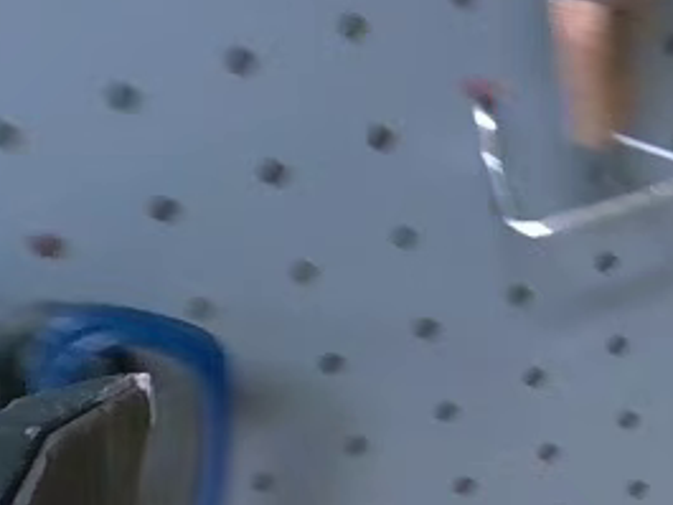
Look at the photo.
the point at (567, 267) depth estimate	24.5 cm.
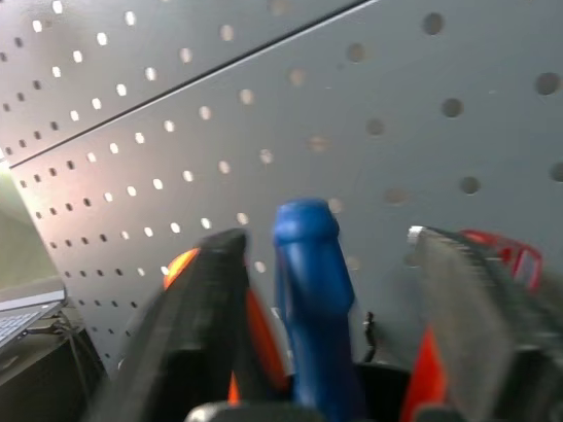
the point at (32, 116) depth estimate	25.9 cm.
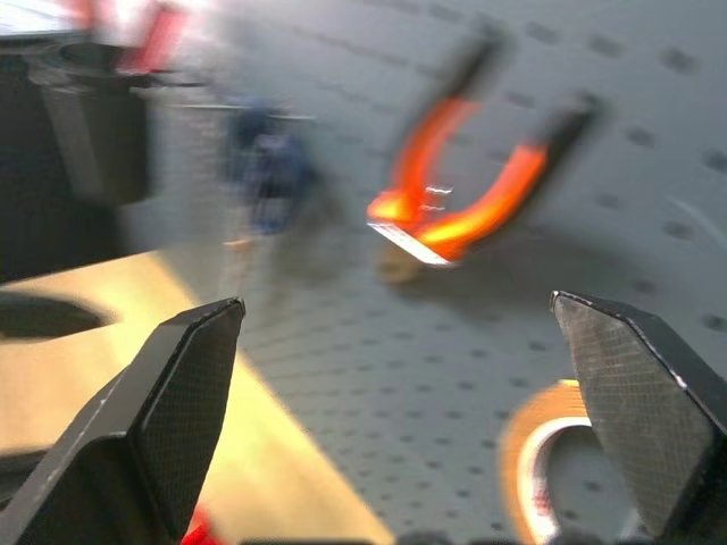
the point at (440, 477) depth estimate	28.1 cm.
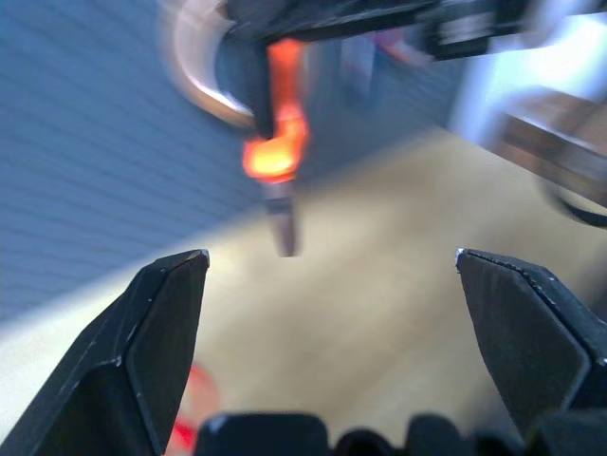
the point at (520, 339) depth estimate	7.8 cm.
